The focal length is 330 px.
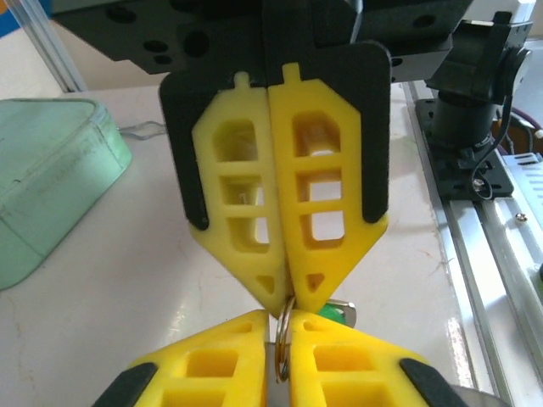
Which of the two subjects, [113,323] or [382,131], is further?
[113,323]

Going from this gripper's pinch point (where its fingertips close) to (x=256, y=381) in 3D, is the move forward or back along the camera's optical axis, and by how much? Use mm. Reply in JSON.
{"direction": "back", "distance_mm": 34}

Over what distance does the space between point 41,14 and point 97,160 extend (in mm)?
495

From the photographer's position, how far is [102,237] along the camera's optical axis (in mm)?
387

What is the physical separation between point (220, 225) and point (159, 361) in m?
0.03

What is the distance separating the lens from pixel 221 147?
0.08 meters

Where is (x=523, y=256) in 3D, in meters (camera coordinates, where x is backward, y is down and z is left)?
(-0.290, 0.047, -0.220)

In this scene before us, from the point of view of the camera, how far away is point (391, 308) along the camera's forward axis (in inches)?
10.85

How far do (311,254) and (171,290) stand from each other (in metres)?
0.27

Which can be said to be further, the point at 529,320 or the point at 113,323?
the point at 113,323

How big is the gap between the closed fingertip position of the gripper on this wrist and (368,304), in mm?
210

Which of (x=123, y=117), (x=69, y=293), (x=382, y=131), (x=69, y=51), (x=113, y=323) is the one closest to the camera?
(x=382, y=131)

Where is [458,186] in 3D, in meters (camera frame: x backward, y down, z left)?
(-0.352, -0.018, -0.198)

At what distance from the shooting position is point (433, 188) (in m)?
0.36

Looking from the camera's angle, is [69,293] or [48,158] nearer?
[69,293]

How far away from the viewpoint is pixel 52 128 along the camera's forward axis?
407 mm

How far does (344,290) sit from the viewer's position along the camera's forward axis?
0.29 meters

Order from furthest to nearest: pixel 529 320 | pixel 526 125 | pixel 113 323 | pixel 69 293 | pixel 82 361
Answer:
pixel 526 125
pixel 69 293
pixel 113 323
pixel 82 361
pixel 529 320

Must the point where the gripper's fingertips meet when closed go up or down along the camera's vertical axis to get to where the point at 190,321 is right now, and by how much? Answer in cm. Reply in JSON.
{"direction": "down", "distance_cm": 7.0}

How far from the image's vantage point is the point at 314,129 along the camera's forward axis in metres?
0.08

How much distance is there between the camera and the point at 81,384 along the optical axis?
26.8 centimetres

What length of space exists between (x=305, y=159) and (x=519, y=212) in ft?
1.12

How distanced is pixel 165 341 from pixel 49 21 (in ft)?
2.46

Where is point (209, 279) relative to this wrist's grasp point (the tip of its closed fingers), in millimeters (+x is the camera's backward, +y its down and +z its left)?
(-230, 39, 63)

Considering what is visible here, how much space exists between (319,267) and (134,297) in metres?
0.29

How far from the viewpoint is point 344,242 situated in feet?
0.27

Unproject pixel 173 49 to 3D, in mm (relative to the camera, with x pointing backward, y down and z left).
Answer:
(-92, -43, 27)
